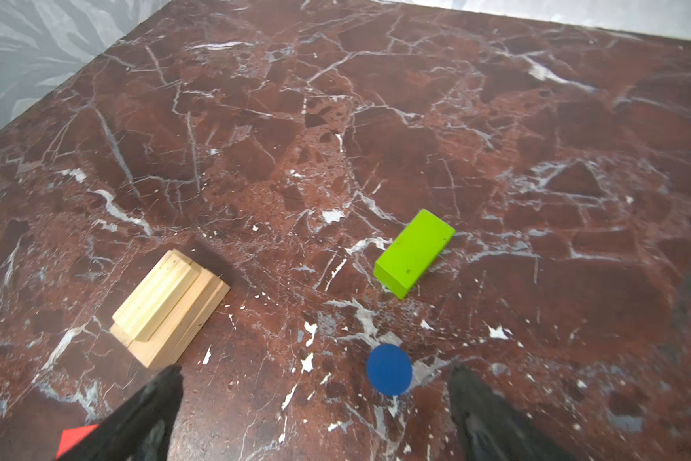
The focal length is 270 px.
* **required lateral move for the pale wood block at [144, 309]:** left
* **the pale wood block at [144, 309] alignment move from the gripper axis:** left by 12 cm, then down by 5 cm
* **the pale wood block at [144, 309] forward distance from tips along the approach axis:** 9 cm
